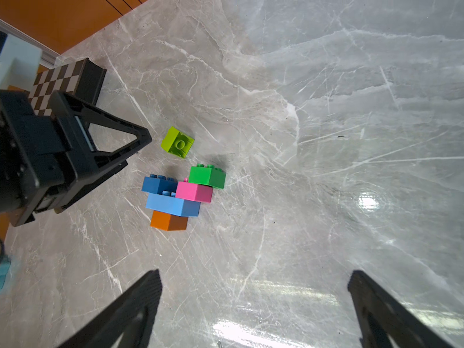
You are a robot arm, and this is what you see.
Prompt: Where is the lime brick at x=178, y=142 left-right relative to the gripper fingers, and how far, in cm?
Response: left 11.0 centimeters

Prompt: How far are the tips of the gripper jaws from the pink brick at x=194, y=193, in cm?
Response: 15.7 centimeters

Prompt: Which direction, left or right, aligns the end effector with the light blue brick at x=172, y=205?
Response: left

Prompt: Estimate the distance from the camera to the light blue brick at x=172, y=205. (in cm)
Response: 24.2 centimeters

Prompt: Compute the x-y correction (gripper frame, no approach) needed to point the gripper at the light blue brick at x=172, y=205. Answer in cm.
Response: left 10.4 centimeters, down 5.6 centimeters

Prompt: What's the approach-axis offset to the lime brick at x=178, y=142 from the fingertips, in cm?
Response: 19.8 centimeters

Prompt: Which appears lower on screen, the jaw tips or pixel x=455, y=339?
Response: pixel x=455, y=339

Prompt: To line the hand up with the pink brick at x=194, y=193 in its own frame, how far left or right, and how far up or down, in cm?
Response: left 7.3 centimeters, down 3.9 centimeters

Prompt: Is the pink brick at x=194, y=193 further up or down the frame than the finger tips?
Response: up

